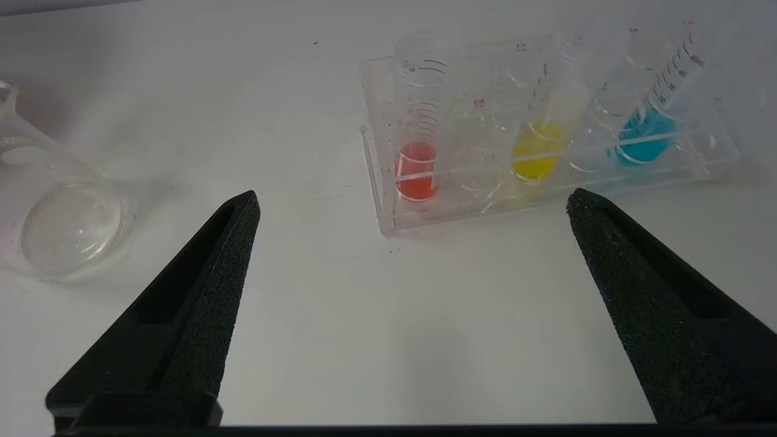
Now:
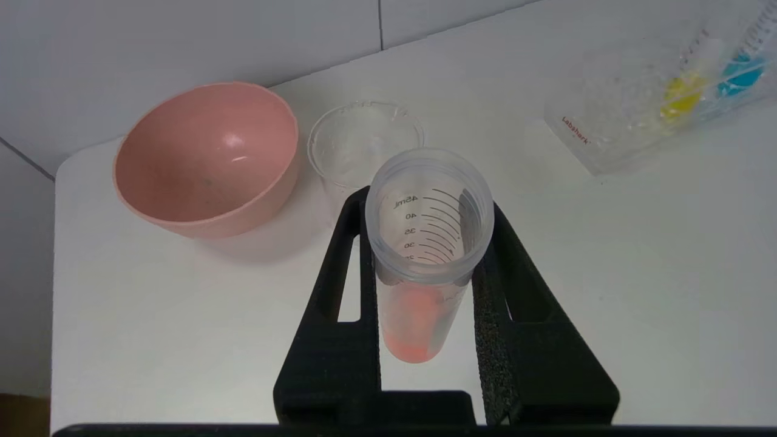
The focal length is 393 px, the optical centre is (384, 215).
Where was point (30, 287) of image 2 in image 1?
out of view
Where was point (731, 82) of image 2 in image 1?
[623, 150]
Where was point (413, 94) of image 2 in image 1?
[219, 62]
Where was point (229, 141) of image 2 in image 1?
out of view
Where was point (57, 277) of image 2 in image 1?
out of view
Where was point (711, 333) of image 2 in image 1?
out of view
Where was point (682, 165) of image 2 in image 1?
[511, 252]
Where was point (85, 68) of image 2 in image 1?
out of view
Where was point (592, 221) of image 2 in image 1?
[344, 304]
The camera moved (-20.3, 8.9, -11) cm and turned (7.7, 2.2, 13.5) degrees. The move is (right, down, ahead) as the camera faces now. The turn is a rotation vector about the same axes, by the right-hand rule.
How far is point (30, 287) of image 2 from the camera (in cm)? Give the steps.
Same point in image 1: out of view, so can't triangulate
Estimated depth ~ 54.3 cm
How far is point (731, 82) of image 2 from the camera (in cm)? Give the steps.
Same point in image 1: (623, 150)
Lens distortion: small
Without the rotation = (623, 150) rotated by (-7.7, -2.2, -13.5) degrees = (583, 154)
Parallax in x = 583 - 731 = -148 px
Pixels from centre = 583 - 384 = 199 px
Depth = (focal length * move right - pixels from centre * move ahead) / parallax = (393 * (-20.3) - 199 * (-11)) / (-148) = (-7977.9 - (-2189)) / (-148) = -5788.9 / (-148) = 39.1 cm
